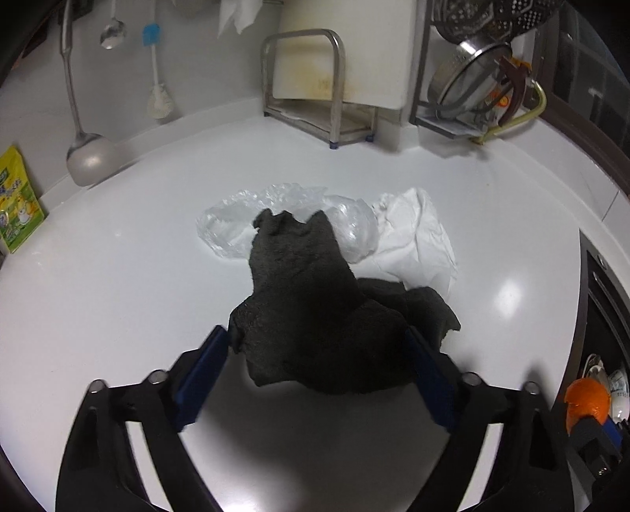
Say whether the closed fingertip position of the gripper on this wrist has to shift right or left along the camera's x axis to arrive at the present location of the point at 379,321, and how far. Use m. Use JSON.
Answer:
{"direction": "right", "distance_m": 0.029}

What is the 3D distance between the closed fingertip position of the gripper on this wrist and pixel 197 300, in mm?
81

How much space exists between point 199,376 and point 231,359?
0.167ft

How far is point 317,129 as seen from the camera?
0.307 m

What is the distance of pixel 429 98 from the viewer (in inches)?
10.08

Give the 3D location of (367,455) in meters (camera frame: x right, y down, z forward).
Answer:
(0.027, 0.097, 0.092)

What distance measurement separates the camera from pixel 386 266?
0.565ft

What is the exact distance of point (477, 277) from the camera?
0.169 meters

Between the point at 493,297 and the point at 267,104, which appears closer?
the point at 493,297

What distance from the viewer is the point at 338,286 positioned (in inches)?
4.57

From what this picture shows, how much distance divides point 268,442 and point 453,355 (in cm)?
12.0

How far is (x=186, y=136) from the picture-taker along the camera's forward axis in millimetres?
350

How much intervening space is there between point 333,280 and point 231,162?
236 mm

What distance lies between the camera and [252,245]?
0.428ft

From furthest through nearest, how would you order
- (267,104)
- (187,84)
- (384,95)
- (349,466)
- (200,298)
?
(267,104) → (187,84) → (384,95) → (200,298) → (349,466)

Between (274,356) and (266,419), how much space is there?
0.040 meters

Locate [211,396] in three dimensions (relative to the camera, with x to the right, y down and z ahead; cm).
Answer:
(-5.7, 7.3, 10.9)

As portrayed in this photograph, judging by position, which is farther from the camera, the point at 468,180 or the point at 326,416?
the point at 468,180

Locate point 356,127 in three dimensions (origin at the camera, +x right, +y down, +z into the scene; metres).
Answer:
(0.059, -0.198, 0.305)

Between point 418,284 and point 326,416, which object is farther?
point 418,284

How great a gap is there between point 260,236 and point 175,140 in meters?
0.373

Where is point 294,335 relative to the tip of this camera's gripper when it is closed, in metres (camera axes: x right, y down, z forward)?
(-0.009, -0.003, -0.027)

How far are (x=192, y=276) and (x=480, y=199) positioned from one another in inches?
12.89

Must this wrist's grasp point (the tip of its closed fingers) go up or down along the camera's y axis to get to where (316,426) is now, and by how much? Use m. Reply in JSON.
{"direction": "down", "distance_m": 0.048}

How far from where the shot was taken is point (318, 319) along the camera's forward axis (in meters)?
0.107

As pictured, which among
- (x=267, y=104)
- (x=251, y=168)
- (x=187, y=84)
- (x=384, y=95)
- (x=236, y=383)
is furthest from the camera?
(x=267, y=104)

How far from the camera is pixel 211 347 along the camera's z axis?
3.49 inches
